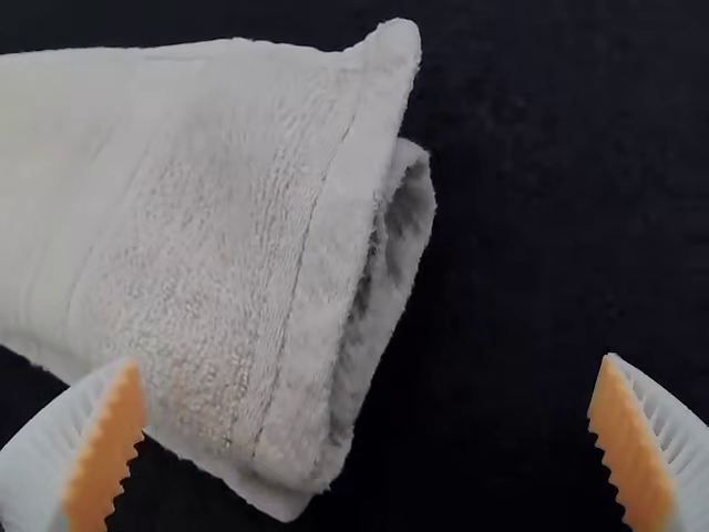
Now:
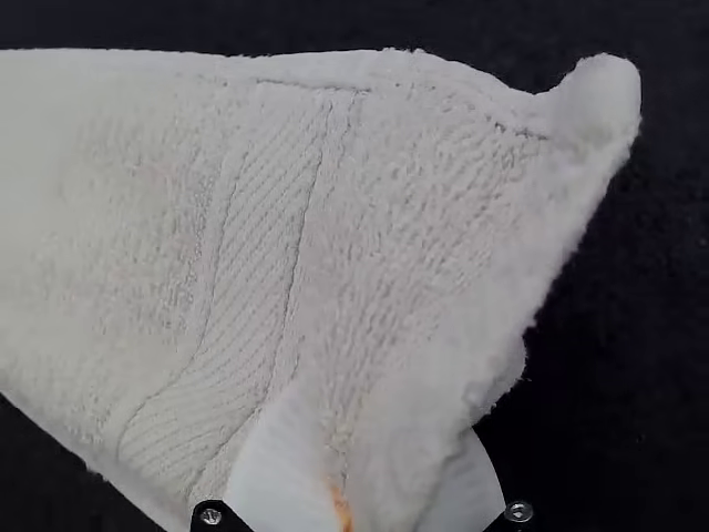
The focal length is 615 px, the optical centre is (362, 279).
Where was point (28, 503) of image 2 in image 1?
out of view
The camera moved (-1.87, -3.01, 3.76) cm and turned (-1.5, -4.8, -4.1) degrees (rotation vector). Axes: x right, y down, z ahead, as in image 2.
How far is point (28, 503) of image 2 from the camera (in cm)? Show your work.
Same point in image 1: out of view, so can't triangulate
Depth by eye ≈ 13.5 cm
